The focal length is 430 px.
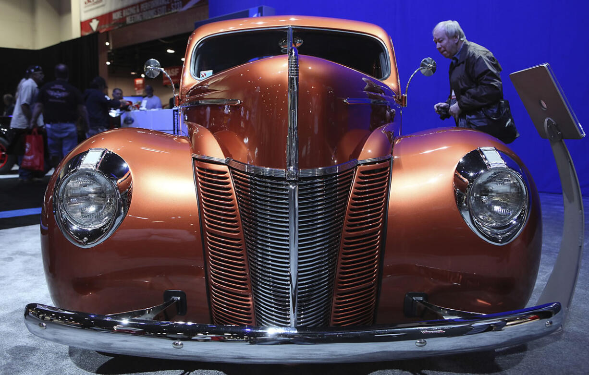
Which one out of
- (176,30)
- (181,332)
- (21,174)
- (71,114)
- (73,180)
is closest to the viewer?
(181,332)

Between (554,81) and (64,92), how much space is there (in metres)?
5.62

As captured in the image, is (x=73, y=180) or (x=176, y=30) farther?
(x=176, y=30)

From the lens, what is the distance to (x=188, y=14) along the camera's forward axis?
36.7ft

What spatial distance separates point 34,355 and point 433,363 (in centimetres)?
158

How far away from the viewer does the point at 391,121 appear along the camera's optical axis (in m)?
1.79

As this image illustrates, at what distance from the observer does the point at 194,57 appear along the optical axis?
2.50 metres

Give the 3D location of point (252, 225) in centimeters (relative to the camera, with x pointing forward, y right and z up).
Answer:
(140, -14, -12)

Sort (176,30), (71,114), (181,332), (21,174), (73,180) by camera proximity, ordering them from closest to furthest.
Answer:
(181,332), (73,180), (71,114), (21,174), (176,30)

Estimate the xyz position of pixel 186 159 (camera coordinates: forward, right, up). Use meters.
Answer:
(1.54, -0.39, 0.10)

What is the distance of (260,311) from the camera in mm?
1435

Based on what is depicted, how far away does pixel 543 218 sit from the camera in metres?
4.11

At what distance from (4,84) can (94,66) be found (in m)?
5.67

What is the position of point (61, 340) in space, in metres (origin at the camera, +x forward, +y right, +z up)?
(1.17, -0.63, -0.41)

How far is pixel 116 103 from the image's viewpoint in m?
7.38

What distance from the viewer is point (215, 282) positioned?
1.44 meters

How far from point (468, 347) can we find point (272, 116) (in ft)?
2.88

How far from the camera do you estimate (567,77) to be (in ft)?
17.2

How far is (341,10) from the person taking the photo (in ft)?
21.3

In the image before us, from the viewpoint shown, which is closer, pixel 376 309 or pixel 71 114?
pixel 376 309

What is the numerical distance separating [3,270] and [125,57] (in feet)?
58.1

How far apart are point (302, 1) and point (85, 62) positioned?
9218mm

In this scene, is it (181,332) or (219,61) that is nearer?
(181,332)
